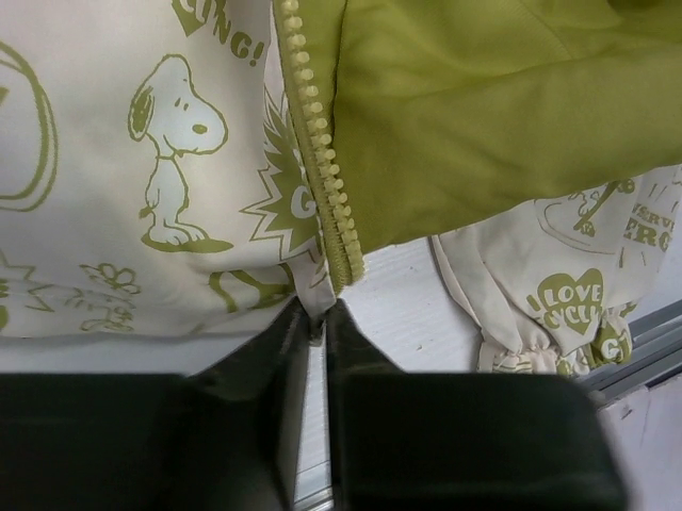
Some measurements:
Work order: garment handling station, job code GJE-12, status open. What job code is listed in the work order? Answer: GJE-12
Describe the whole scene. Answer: A dark two-fingered gripper pinches the edge of a cream garment with olive-green cartoon prints and an olive-green lining. A zipper edge runs down beside the print, and a gathered cuff lies to the right. The garment rests on a pale surface.
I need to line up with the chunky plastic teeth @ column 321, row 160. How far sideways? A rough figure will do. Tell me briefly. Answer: Something like 2 mm to the right.
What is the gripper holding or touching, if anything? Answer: The edge of a printed garment
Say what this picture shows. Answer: A gripper is grasping a cream and olive-green garment with cartoon dog prints on a pale surface.
